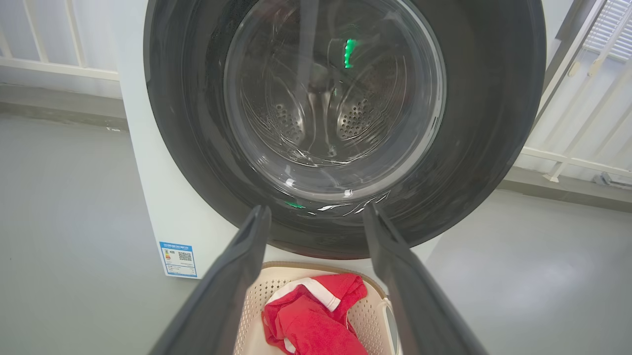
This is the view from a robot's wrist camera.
**Question:** Would you say the surface at (583, 169) or the surface at (111, 230) is farther from the camera?
**Answer:** The surface at (583, 169).

**Question:** Seen from the camera, which is farther off, the surface at (136, 17) or the surface at (317, 293)?
**Answer:** The surface at (317, 293).

**Question:** I'd like the distance from the camera to the surface at (571, 85).
**Answer:** 120.6 centimetres.

